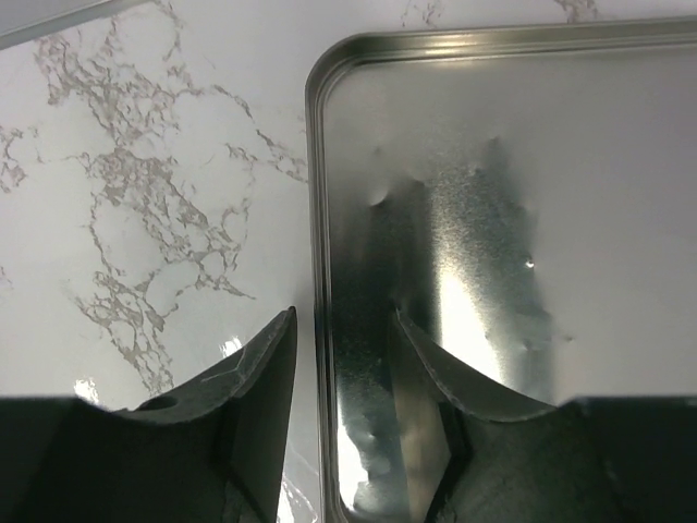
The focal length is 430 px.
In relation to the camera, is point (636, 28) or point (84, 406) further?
point (636, 28)

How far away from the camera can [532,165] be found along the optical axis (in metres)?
0.15

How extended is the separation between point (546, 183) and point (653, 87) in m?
0.05

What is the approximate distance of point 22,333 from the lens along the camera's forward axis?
163 mm

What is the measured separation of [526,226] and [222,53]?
12.4cm

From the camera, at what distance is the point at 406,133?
0.15 m

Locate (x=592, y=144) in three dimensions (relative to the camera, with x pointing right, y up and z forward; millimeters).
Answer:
(85, 41, 146)

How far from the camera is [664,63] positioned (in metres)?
0.14

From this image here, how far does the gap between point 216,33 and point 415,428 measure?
0.474 ft

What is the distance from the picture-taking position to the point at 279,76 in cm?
15.0

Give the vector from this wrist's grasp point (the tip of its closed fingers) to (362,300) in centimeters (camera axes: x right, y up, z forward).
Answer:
(0.8, 0.7, 0.5)

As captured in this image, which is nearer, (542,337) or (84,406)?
(84,406)

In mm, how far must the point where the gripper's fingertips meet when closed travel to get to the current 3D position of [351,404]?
33

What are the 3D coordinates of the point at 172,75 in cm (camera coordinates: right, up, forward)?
(-6.3, 6.7, 15.2)

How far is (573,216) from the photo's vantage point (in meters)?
0.15

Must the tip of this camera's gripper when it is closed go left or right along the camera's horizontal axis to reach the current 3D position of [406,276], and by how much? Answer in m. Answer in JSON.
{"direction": "right", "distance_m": 0.023}

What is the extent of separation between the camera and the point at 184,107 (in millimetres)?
153

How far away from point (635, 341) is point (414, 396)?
10.5 cm

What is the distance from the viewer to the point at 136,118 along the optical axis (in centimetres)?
15.4

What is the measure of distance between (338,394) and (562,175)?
0.11 meters

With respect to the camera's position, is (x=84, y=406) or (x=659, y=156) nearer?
(x=84, y=406)

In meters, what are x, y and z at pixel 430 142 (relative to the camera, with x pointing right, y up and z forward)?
(0.029, 0.042, 0.149)

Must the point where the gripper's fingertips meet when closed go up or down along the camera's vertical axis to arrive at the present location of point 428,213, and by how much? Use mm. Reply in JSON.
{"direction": "up", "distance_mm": 38}

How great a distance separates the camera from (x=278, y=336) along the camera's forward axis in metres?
0.12

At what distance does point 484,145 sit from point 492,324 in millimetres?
63
